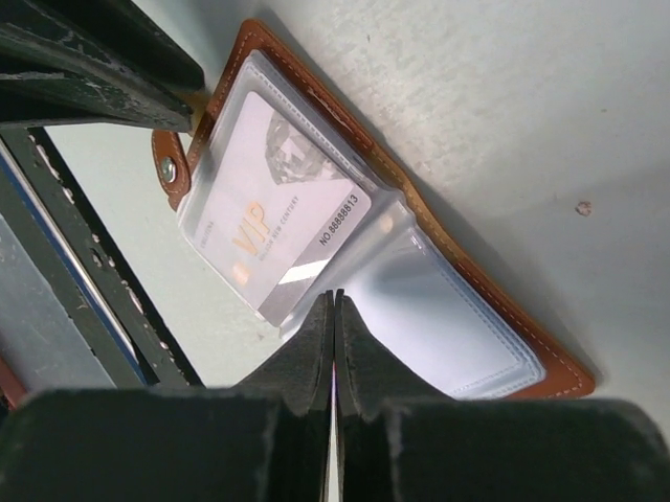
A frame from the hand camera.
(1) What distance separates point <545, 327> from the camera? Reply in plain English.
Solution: Maybe 0.137 metres.
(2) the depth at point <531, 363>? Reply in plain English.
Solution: It's roughly 0.137 metres from the lens.
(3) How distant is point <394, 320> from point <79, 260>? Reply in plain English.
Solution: Best guess: 0.256 metres.
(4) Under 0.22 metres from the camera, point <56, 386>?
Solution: No.
